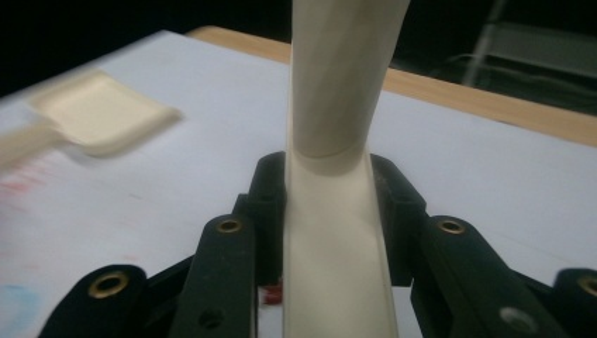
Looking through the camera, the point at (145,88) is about 40.6 centimetres away.
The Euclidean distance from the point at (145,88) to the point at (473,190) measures 40.2 centimetres.
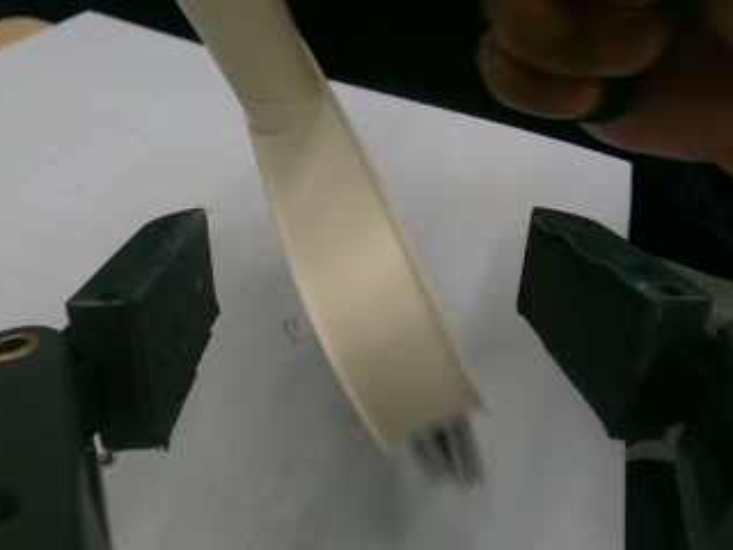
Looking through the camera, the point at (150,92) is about 38.3 centimetres away.
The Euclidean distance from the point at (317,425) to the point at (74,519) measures 16.1 centimetres.
